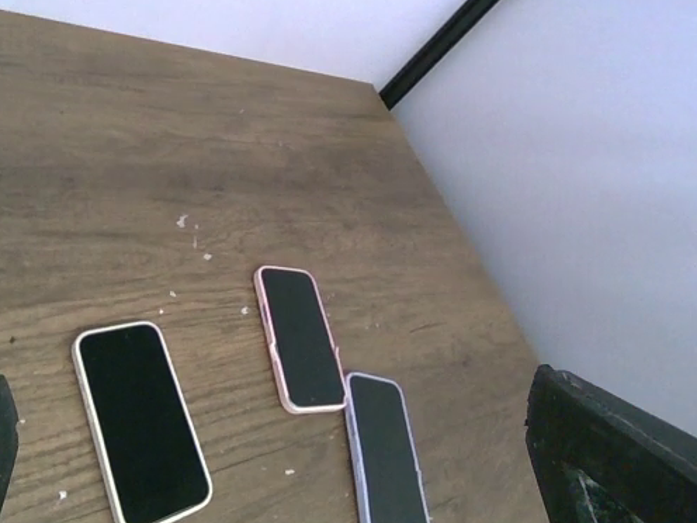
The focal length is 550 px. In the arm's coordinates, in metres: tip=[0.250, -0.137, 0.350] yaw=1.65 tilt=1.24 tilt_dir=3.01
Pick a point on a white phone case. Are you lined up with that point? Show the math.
White phone case: pixel (90, 412)
Spot straight below the gripper: below the image
Gap right in the image ≈ 0.045 m
Gap up in the image ≈ 0.125 m
Image right, in the arm's axes = (cos(yaw), sin(yaw)) = (cos(1.65), sin(1.65)) = (-0.079, 0.997)
Image up, in the arm's axes = (-sin(yaw), cos(yaw)) = (-0.997, -0.079)
Move = gap right × image right + gap up × image up = 0.045 × (-0.079, 0.997) + 0.125 × (-0.997, -0.079) = (-0.128, 0.035) m
New position = tip + move = (0.250, -0.137) + (-0.128, 0.035) = (0.122, -0.102) m
Distance to move = √((-0.128)² + 0.035²) = 0.133 m
Lined up (within 0.02 m)? 0.133 ≥ 0.02, so no
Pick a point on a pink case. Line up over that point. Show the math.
Pink case: pixel (287, 404)
Spot straight below the gripper: below the image
Gap right in the image ≈ 0.220 m
Gap up in the image ≈ 0.170 m
Image right, in the arm's axes = (cos(yaw), sin(yaw)) = (cos(1.65), sin(1.65)) = (-0.079, 0.997)
Image up, in the arm's axes = (-sin(yaw), cos(yaw)) = (-0.997, -0.079)
Move = gap right × image right + gap up × image up = 0.220 × (-0.079, 0.997) + 0.170 × (-0.997, -0.079) = (-0.187, 0.206) m
New position = tip + move = (0.250, -0.137) + (-0.187, 0.206) = (0.063, 0.069) m
Distance to move = √((-0.187)² + 0.206²) = 0.278 m
Already lined up (within 0.02 m)? 0.278 ≥ 0.02, so no
